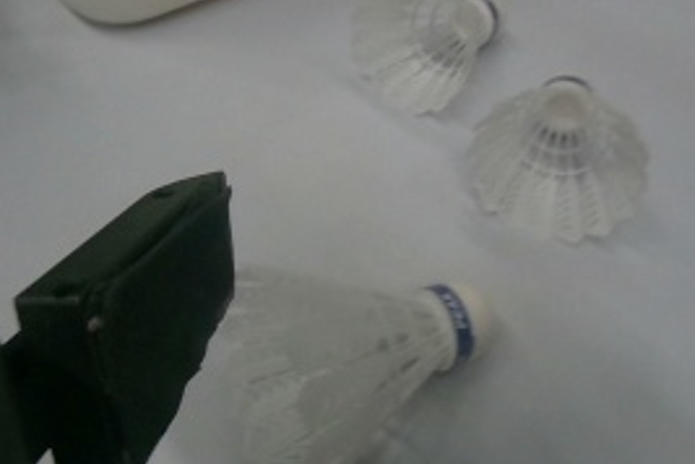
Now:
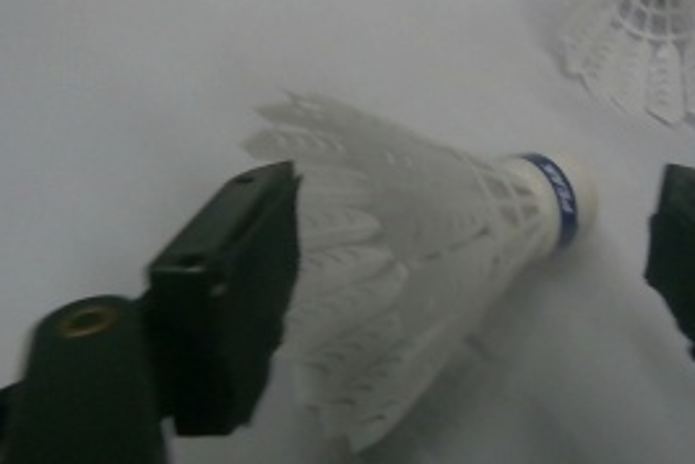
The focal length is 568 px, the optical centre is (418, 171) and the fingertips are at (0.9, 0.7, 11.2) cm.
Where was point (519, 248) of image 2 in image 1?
[422, 360]
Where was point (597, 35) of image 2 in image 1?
[509, 177]
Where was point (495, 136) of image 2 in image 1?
[426, 268]
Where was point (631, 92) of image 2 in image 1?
[539, 221]
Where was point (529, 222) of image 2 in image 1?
[430, 339]
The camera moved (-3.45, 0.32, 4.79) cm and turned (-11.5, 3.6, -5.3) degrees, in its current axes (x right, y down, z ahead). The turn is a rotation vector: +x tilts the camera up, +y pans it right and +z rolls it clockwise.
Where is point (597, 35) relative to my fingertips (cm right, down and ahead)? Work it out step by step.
Same point in image 1: (509, 177)
Lens distortion: small
Without the rotation = (509, 177) rotated by (11.5, -3.6, 5.3) degrees = (478, 69)
Disparity in x = 478 - 597 = -119 px
Pixels from centre = 478 - 418 = 60 px
Depth = (focal length * move right - pixels from centre * move ahead) / disparity = (568 * (-3.45) - 60 * 4.79) / (-119) = (-1959.6 - 287.4) / (-119) = -2247 / (-119) = 18.9 cm
Right of the camera = (x - centre x) * depth / focal length = (597 - 418) * 18.9 / 568 = 6.0 cm
Down from the camera = (y - centre y) * depth / focal length = (35 - 171) * 18.9 / 568 = -4.5 cm
Offset = (right, down, depth) - fingertips = (6.0, -4.5, 18.9) - (0.9, 0.7, 11.2) = (5.1, -5.2, 7.7) cm
Would the fingertips close on that exact spot? no
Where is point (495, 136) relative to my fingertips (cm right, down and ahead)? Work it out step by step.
Same point in image 1: (426, 268)
Lens distortion: small
Without the rotation = (426, 268) rotated by (11.5, -3.6, 5.3) degrees = (387, 152)
Disparity in x = 387 - 495 = -108 px
Pixels from centre = 387 - 418 = -31 px
Depth = (focal length * move right - pixels from centre * move ahead) / disparity = (568 * (-3.45) - (-31) * 4.79) / (-108) = (-1959.6 - (-148.49)) / (-108) = -1811.11 / (-108) = 16.8 cm
Right of the camera = (x - centre x) * depth / focal length = (495 - 418) * 16.8 / 568 = 2.3 cm
Down from the camera = (y - centre y) * depth / focal length = (136 - 171) * 16.8 / 568 = -1.0 cm
Offset = (right, down, depth) - fingertips = (2.3, -1.0, 16.8) - (0.9, 0.7, 11.2) = (1.4, -1.7, 5.6) cm
Would the fingertips close on that exact spot? no
